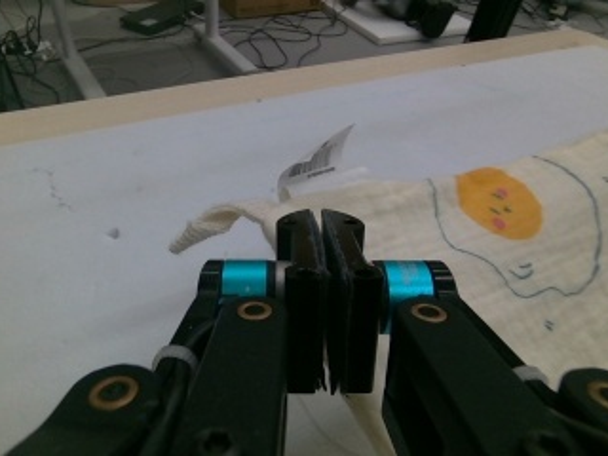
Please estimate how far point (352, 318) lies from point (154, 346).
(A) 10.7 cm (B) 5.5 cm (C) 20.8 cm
(A) 10.7 cm
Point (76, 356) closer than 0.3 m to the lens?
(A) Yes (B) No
(A) Yes
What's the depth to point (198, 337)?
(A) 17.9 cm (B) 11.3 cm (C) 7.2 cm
(C) 7.2 cm
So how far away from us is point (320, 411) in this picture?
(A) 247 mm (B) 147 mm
(B) 147 mm
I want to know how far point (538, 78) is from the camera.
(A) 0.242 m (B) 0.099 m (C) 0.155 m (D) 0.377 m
(D) 0.377 m
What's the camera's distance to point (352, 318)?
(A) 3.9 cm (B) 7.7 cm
(B) 7.7 cm
